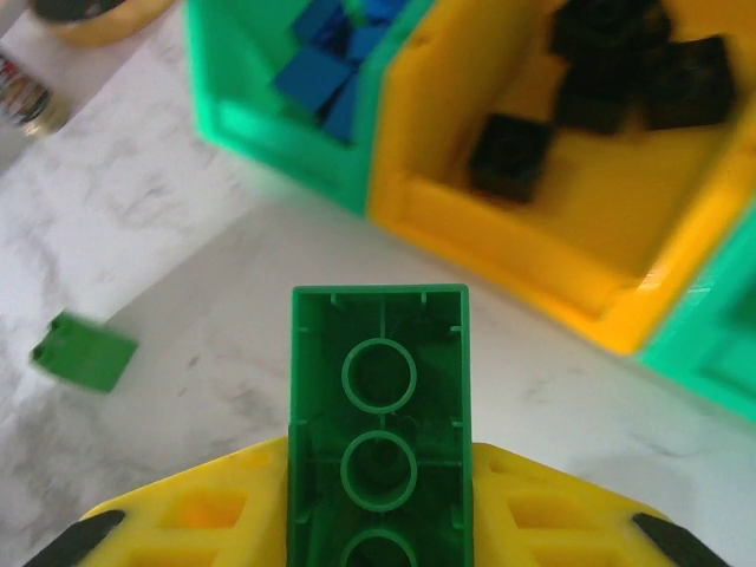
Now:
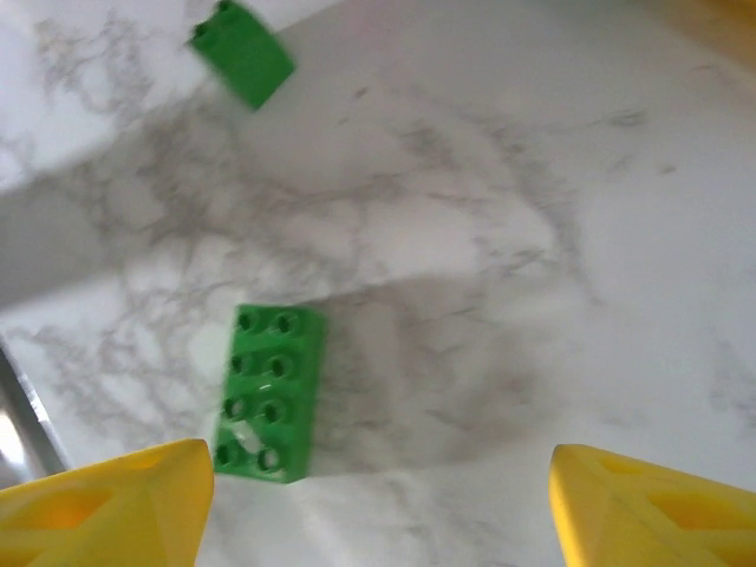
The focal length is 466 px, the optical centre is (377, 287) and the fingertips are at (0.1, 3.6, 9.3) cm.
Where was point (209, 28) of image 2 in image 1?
[46, 348]
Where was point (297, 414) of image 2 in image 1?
out of view
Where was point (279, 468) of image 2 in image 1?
out of view
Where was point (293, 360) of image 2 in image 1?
out of view
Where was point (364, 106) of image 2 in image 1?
[197, 375]
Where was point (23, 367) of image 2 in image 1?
out of view
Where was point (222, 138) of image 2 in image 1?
[85, 423]
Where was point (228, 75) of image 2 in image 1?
[70, 377]
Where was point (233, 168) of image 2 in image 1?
[95, 453]
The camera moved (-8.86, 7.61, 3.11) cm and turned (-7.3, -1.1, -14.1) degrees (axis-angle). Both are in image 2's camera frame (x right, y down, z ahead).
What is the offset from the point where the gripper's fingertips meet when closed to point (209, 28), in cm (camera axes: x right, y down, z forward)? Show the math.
Same point in image 1: (46, 348)
Lens distortion: small
Corrected for the turn = (46, 348) rotated by (7.3, 1.1, 14.1) degrees = (61, 208)
Shift in y = 208 − 28 = 180 px
Pixels from centre = 208 − 287 = -79 px
Depth = (focal length × move down − pixels from centre × move ahead) / shift = (466 × 7.61 − (-79) × 3.11) / 180 = (3546.26 − (-245.69)) / 180 = 3791.95 / 180 = 21.1 cm
Right of the camera = (x − centre x) × depth / focal length = (209 − 377) × 21.1 / 466 = -7.6 cm
Down from the camera = (y − centre y) × depth / focal length = (28 − 287) × 21.1 / 466 = -11.7 cm
From the fingertips = (right, down, depth) − fingertips = (-7.6, -11.7, 21.1) − (0.1, 3.6, 9.3) = (-7.7, -15.3, 11.8) cm
Would closing now pinch that exact spot? no
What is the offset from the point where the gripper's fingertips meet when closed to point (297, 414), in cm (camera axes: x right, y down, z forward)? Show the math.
Same point in image 1: out of view, so can't triangulate
Depth by eye ≈ 16.8 cm
Right of the camera = (x − centre x) × depth / focal length = (297 − 377) × 16.8 / 466 = -2.9 cm
Down from the camera = (y − centre y) × depth / focal length = (414 − 287) × 16.8 / 466 = 4.6 cm
From the fingertips = (right, down, depth) − fingertips = (-2.9, 4.6, 16.8) − (0.1, 3.6, 9.3) = (-3.0, 1.0, 7.5) cm
Would closing now pinch that exact spot? no
